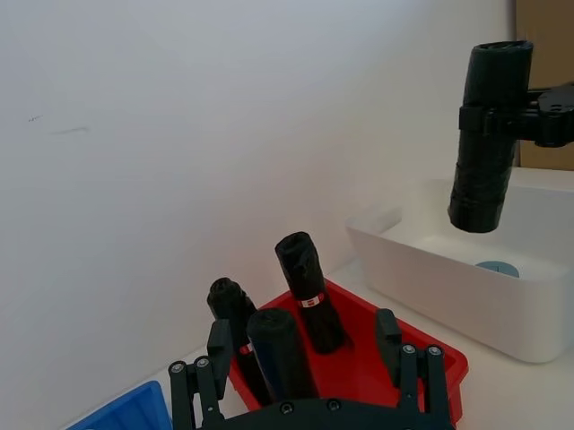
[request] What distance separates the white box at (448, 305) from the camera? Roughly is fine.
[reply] approx. 41 cm
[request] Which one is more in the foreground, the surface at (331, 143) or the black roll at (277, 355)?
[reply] the black roll at (277, 355)
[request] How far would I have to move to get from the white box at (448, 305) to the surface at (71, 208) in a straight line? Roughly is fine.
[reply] approx. 47 cm
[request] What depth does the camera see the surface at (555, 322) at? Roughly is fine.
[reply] approx. 33 cm
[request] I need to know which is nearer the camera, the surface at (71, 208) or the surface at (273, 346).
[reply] the surface at (273, 346)
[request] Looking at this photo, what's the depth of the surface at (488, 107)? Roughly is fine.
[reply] approx. 27 cm
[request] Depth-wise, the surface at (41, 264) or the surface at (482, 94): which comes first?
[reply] the surface at (482, 94)
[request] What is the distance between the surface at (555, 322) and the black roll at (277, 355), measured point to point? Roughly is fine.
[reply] approx. 27 cm
